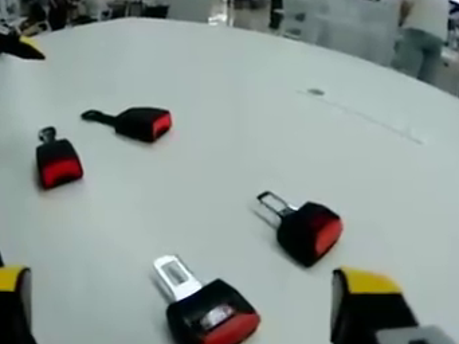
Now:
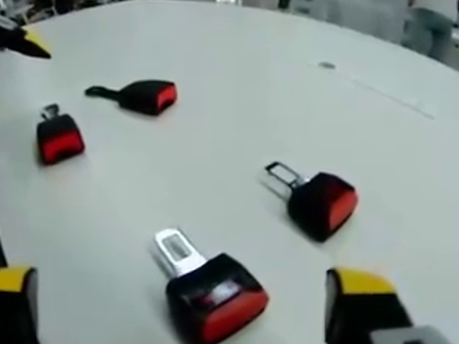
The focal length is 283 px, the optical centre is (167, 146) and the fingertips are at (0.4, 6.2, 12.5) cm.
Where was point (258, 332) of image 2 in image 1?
out of view
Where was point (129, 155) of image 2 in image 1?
[126, 182]
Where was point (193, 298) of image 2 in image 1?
[192, 320]
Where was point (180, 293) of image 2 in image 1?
[180, 315]
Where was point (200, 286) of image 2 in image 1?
[198, 309]
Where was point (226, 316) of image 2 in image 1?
[222, 336]
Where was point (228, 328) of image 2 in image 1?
out of view
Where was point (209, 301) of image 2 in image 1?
[206, 322]
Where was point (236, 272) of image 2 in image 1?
[231, 296]
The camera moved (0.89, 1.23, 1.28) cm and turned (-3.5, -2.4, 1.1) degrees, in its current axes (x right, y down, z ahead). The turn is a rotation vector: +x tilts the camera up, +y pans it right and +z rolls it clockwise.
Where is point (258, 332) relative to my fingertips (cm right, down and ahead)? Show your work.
Same point in image 1: out of view, so can't triangulate
Depth ~ 14.0 cm
Right of the camera ~ 5.6 cm
Down from the camera ~ 11.4 cm
From the fingertips = (right, down, depth) - fingertips = (5.6, 11.4, 14.0) - (0.4, 6.2, 12.5) = (5.2, 5.2, 1.5) cm
Between the fingers? no
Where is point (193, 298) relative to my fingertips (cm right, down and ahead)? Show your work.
Same point in image 1: (192, 320)
Lens distortion: too large to triangulate
Depth ~ 14.2 cm
Right of the camera ~ 1.5 cm
Down from the camera ~ 8.5 cm
From the fingertips = (right, down, depth) - fingertips = (1.5, 8.5, 14.2) - (0.4, 6.2, 12.5) = (1.1, 2.3, 1.7) cm
Between the fingers? no
